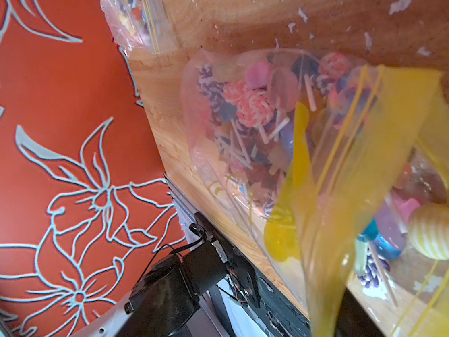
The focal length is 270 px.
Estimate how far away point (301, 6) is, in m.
0.15
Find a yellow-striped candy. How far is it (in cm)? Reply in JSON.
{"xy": [435, 225], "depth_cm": 11.6}
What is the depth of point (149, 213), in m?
0.71
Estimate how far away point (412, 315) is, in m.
0.16
